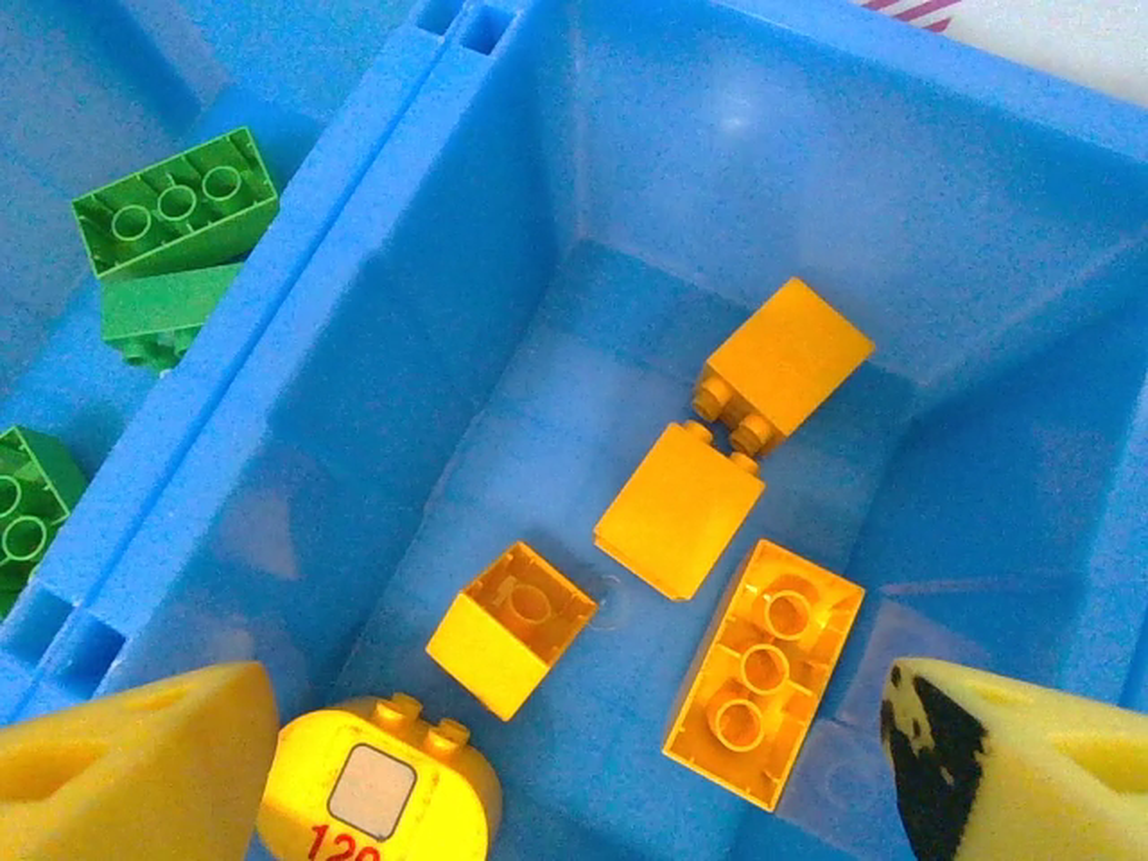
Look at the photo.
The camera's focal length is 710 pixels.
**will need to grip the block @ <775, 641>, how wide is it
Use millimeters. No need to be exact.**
Somewhere near 33 millimetres.

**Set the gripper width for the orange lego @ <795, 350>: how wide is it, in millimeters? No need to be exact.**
About 31 millimetres across.

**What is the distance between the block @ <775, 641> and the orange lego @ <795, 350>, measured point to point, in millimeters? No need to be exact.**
My estimate is 82 millimetres.

